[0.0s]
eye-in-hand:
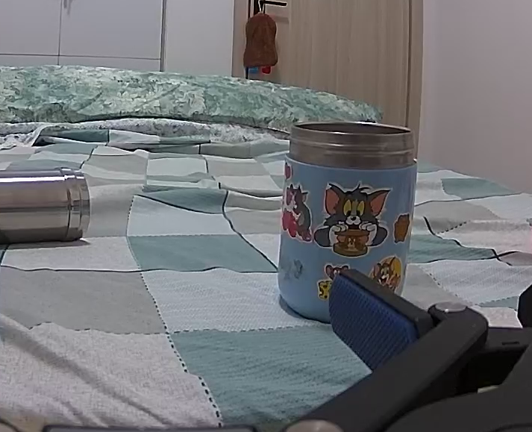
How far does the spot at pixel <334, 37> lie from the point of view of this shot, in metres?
2.39
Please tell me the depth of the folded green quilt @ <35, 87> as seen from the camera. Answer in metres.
1.09
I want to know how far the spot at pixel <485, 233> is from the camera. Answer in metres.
0.53
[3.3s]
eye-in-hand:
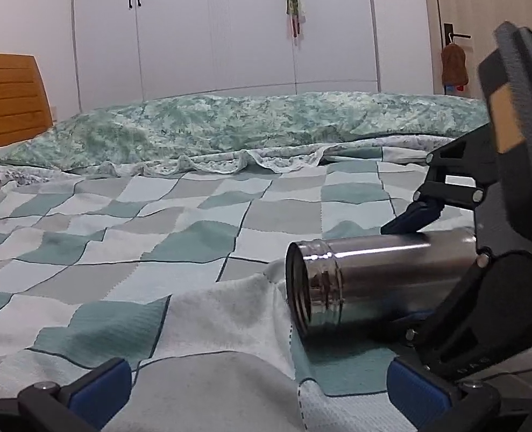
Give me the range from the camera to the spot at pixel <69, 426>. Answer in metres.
0.07
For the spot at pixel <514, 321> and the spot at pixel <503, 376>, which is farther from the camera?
spot at pixel <503, 376>
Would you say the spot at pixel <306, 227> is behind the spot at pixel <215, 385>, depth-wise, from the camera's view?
Yep
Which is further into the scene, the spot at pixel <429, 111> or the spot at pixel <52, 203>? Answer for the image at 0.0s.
spot at pixel <429, 111>
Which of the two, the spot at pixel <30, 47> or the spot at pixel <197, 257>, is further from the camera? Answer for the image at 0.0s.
spot at pixel <30, 47>
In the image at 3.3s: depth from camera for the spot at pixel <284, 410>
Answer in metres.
0.17
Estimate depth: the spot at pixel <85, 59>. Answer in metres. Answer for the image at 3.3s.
2.10
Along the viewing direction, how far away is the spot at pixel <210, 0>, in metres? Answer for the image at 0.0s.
2.20
